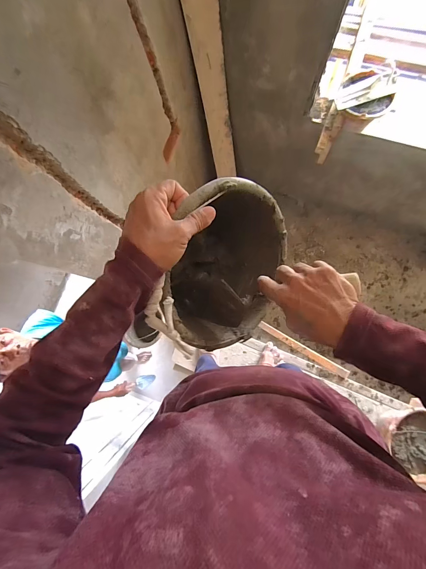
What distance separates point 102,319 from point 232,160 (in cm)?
189.3

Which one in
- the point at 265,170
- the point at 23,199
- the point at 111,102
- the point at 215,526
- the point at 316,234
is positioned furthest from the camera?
the point at 316,234

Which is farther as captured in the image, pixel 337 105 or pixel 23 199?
pixel 337 105

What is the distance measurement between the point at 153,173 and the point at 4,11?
808mm

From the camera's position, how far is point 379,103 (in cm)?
124.2

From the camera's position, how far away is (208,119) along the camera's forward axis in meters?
1.632

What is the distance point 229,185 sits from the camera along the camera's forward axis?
34.6 cm

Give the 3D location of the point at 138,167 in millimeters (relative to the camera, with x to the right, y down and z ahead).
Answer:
(-325, -514, 1216)

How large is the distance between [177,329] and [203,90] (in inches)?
60.66

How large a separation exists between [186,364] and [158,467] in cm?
110.4

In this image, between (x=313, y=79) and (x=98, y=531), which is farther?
(x=313, y=79)

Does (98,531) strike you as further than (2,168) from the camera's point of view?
No

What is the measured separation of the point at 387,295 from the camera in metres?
2.242

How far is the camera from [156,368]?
2.345 metres

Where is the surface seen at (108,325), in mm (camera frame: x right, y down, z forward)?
(-107, 42, 284)

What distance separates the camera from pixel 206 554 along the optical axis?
0.493ft

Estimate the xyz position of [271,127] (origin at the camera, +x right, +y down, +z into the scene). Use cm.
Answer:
(35.0, -93.6, 165.7)

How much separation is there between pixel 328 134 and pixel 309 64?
33.6 cm

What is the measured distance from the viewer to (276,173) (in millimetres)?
2004

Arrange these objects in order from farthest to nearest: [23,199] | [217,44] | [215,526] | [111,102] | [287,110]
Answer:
[287,110]
[217,44]
[111,102]
[23,199]
[215,526]

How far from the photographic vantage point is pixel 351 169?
1.840 m

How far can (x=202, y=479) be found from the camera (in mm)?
199

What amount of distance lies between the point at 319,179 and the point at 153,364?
6.380ft
